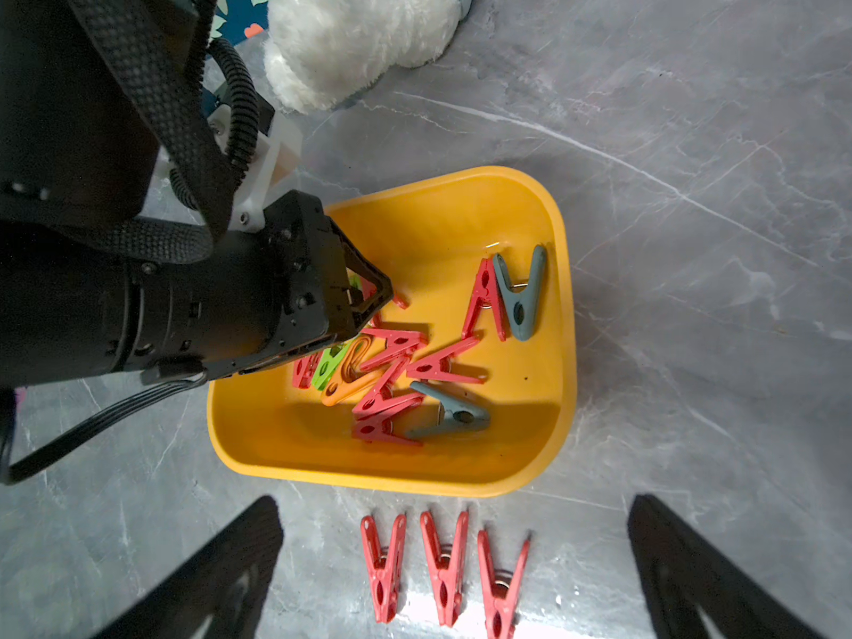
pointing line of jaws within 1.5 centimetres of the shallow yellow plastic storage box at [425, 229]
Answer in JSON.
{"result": false}
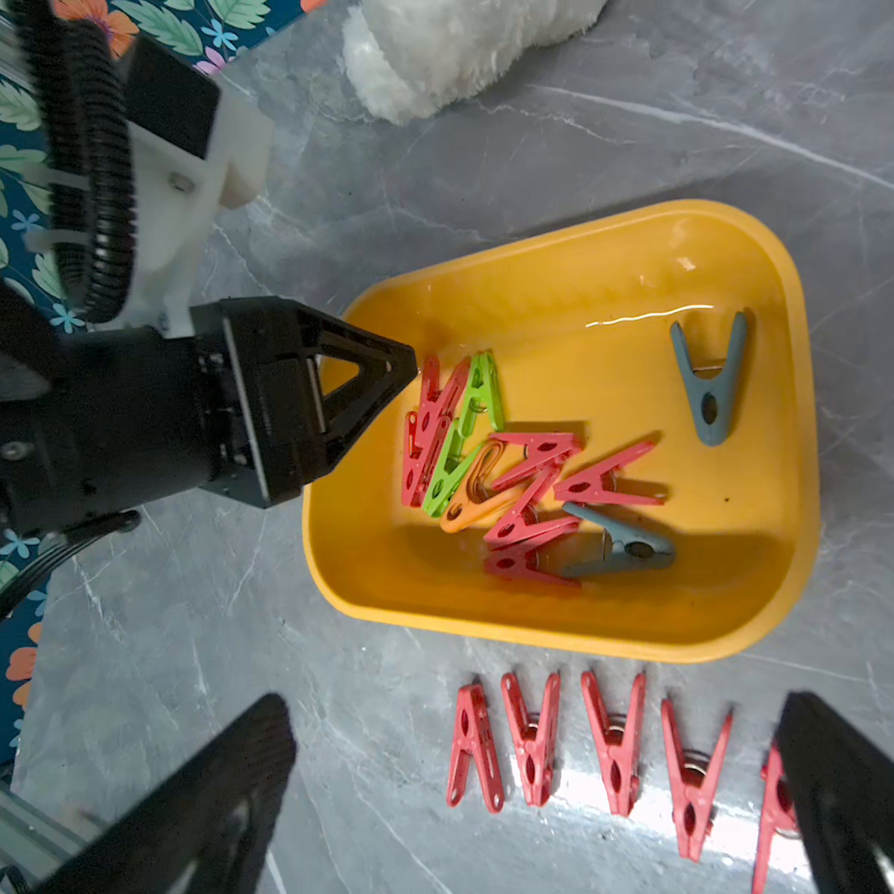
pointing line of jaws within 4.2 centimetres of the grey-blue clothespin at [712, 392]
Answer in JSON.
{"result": false}
